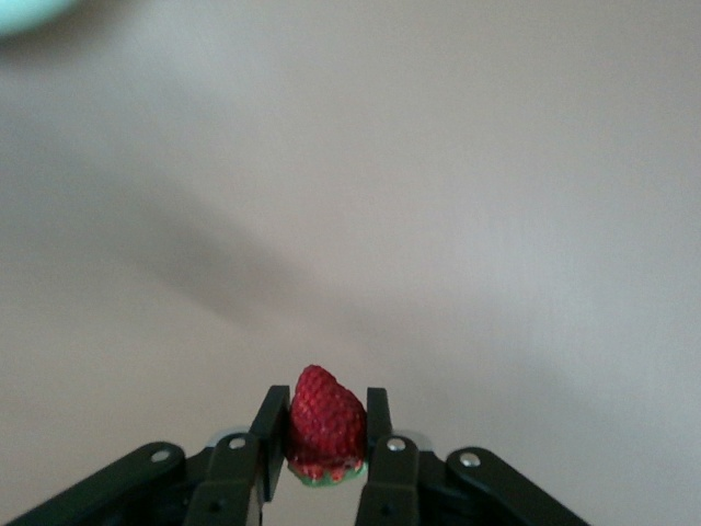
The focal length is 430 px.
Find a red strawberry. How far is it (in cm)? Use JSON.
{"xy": [324, 448], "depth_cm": 13.4}
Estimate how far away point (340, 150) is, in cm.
25.2
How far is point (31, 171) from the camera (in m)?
0.244
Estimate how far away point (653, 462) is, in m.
0.304
